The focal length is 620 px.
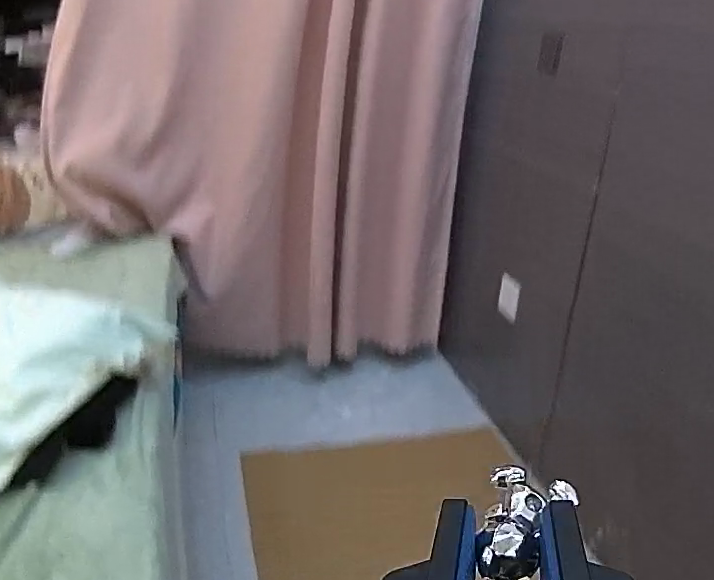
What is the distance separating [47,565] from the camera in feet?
1.794

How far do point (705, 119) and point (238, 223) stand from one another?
113.2 cm

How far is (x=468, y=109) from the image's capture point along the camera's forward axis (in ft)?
5.607

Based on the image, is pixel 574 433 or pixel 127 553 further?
pixel 574 433

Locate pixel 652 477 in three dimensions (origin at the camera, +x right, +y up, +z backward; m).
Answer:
(0.512, -0.329, -0.952)

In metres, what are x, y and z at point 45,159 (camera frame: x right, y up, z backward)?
(-0.778, 0.329, -1.354)

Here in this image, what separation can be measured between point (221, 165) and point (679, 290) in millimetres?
1116

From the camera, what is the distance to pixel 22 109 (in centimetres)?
199.8

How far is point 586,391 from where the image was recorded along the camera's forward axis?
1162 millimetres

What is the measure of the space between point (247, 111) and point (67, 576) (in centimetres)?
117.7

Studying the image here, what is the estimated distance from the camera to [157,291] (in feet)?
4.061

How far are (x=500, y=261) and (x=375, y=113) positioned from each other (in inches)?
19.73

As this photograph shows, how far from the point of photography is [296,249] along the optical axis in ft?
5.446

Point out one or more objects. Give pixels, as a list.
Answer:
- necklace pendant (513, 533)

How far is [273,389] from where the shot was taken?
67.87 inches

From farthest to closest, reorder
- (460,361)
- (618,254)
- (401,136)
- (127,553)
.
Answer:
1. (460,361)
2. (401,136)
3. (618,254)
4. (127,553)

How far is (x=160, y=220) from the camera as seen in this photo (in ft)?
5.064
